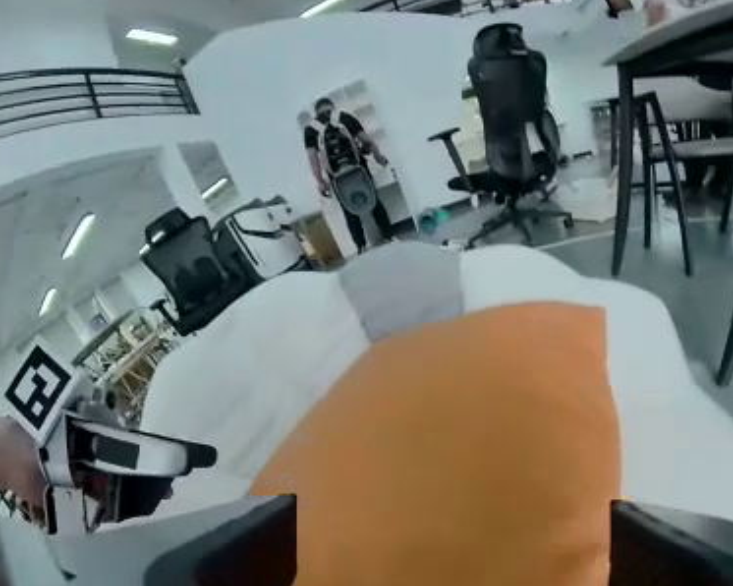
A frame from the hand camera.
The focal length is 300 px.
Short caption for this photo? Gripper reaching toward an orange cushion
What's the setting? A bright indoor office or workspace
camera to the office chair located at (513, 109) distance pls 1.26 m
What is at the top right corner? It is a dark-legged table with a chair beside it.
